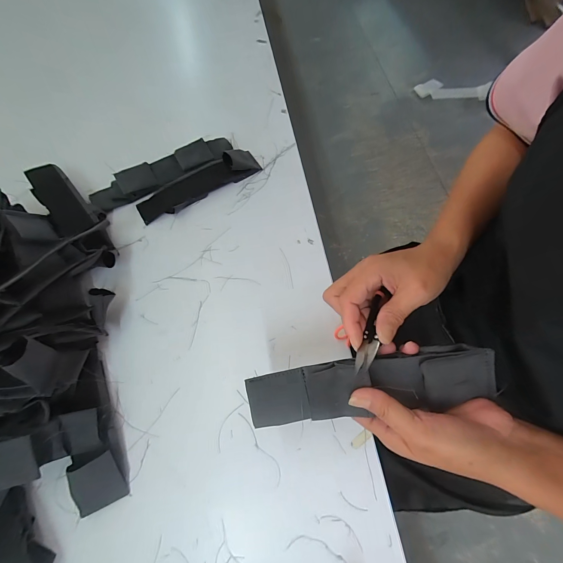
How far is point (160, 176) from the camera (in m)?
0.447
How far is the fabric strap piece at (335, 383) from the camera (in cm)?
23.5
